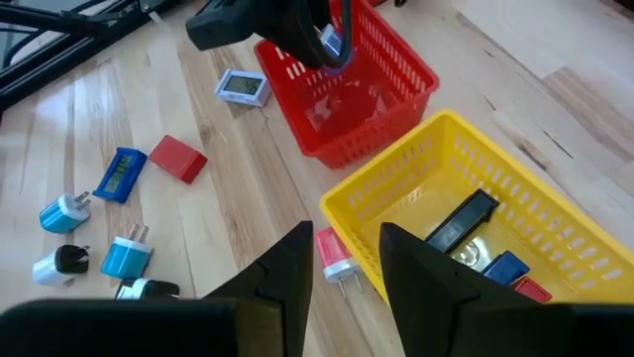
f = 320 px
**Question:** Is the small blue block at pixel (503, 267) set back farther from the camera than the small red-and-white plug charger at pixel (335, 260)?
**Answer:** No.

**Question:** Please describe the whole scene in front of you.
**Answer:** My dark gripper fingers are at the bottom of the view, above a light wood-grain surface. A red basket and a yellow basket sit on it, with a black, a blue and a red item inside the yellow one, and another dark robotic gripper reaches over the red one. Several plug chargers, a red block and small devices with displays lie loose on the surface.

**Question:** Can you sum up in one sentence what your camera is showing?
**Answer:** I see a red basket and a yellow basket on a wooden surface, with plug chargers and other small items scattered around them and a few objects in the yellow one.

